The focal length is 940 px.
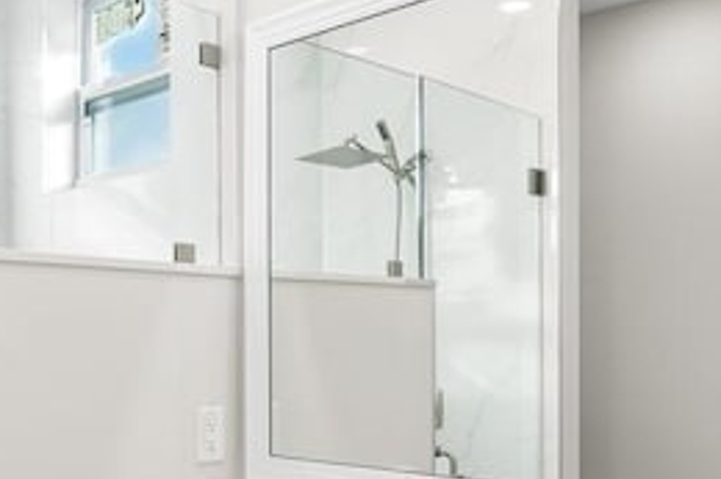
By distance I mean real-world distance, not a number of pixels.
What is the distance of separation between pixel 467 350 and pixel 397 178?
361 mm

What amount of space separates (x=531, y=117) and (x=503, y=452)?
559mm

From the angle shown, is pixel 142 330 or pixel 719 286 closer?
pixel 719 286

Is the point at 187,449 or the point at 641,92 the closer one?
the point at 641,92

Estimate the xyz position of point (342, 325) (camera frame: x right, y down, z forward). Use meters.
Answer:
(-0.04, 0.18, 1.89)

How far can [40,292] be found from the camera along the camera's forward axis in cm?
162

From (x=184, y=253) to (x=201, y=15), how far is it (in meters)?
0.55

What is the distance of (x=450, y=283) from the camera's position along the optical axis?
171 centimetres

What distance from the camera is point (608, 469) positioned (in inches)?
57.6

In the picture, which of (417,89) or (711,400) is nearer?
(711,400)

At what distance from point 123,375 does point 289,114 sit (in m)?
0.67

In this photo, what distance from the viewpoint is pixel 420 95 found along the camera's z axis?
1803mm

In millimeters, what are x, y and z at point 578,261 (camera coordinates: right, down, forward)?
(339, 41, 1548)

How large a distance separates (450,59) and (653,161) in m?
0.44

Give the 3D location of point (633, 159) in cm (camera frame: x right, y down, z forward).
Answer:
(40, -11, 150)

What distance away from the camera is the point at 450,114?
1.75 metres

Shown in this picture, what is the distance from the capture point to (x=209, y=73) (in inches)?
85.2

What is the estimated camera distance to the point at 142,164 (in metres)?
2.07

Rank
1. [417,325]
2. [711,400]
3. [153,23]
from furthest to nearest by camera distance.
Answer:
[153,23], [417,325], [711,400]

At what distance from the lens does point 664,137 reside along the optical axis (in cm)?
148

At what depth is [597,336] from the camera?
152cm

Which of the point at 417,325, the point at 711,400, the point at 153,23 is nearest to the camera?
the point at 711,400

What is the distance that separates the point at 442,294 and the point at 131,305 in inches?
23.2
